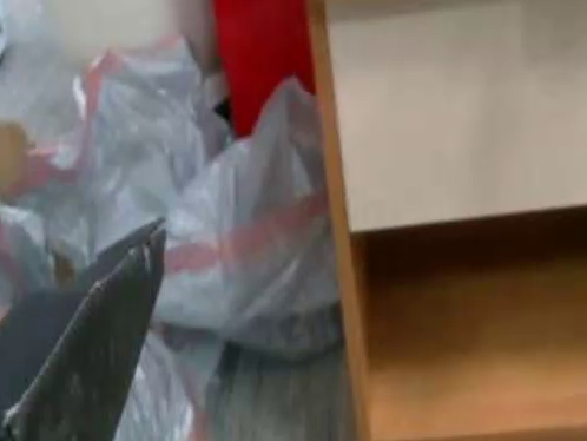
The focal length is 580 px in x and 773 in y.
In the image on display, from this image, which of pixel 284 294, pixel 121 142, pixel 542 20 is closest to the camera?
pixel 542 20

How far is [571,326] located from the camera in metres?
0.634

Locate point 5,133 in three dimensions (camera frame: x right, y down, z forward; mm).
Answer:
(-396, -89, 835)

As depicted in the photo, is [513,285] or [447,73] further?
[513,285]

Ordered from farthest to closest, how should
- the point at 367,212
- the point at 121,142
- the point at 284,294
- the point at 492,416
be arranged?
the point at 121,142 → the point at 284,294 → the point at 492,416 → the point at 367,212

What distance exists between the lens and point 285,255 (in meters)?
0.697

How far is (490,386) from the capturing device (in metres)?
0.604

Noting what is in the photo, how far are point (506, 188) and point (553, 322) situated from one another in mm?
268

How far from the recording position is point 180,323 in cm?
68.5

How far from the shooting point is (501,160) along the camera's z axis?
1.396 ft

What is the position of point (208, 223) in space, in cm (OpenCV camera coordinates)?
(-10.2, 0.3, 71.7)

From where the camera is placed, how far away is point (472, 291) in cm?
69.6

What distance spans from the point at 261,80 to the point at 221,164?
0.706 feet

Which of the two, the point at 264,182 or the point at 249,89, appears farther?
the point at 249,89

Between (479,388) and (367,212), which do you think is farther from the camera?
(479,388)

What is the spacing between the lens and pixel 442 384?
61.8 cm

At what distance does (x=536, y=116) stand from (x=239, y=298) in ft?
1.281

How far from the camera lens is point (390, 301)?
0.709m

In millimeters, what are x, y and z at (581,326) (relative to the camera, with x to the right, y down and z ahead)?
(332, 91, 631)

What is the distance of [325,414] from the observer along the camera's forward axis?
0.710 m

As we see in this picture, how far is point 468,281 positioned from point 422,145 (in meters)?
0.326

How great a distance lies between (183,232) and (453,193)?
0.376 m

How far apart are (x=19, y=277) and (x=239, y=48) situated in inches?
15.80
